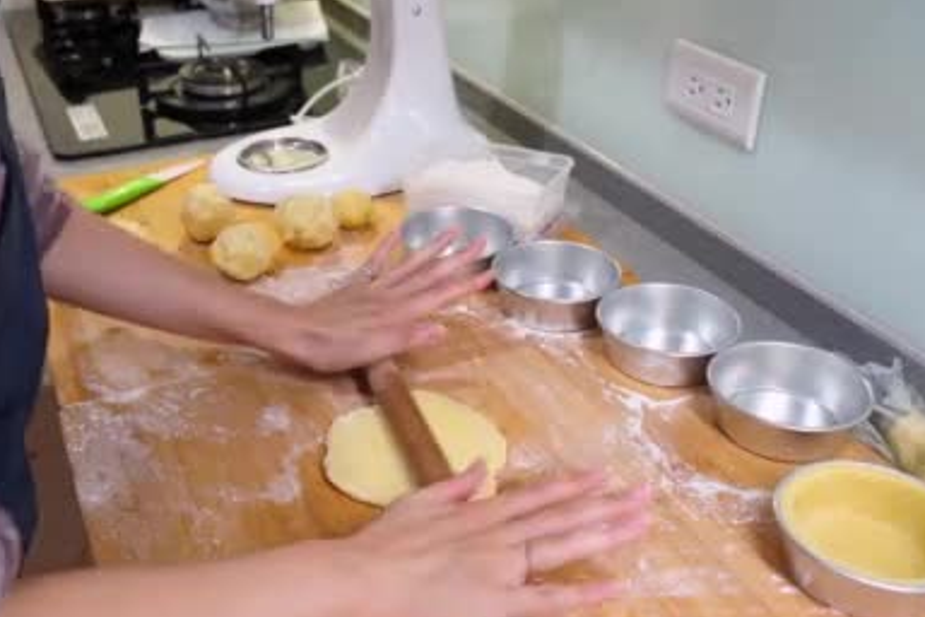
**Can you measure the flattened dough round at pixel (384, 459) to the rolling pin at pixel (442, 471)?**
around 6.7 cm

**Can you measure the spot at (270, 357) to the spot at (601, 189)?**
around 42.2 cm

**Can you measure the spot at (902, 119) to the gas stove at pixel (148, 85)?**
around 86.7 cm

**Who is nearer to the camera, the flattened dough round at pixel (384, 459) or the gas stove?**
the flattened dough round

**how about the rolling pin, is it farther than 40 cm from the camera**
yep

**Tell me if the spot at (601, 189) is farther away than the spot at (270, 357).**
yep

